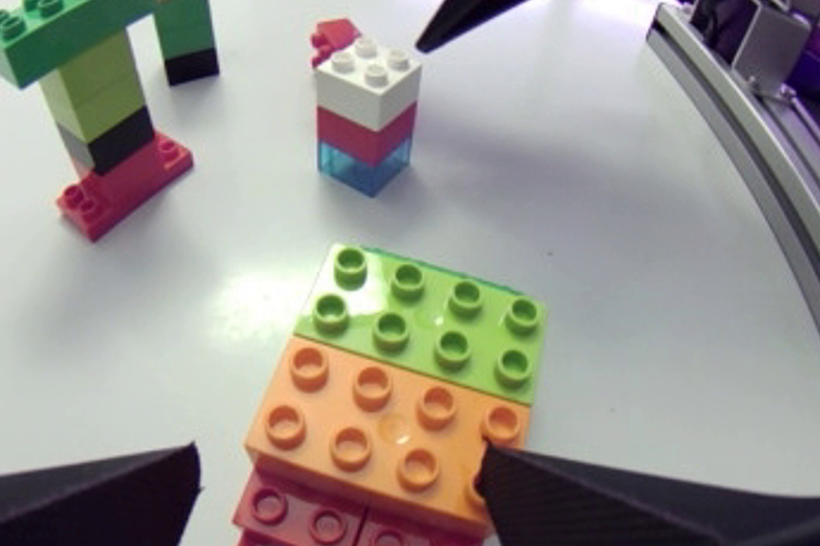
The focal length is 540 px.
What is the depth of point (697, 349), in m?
0.199
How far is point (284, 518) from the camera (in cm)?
12.8
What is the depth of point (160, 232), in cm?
22.8
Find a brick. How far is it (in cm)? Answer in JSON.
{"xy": [401, 311], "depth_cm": 13.9}
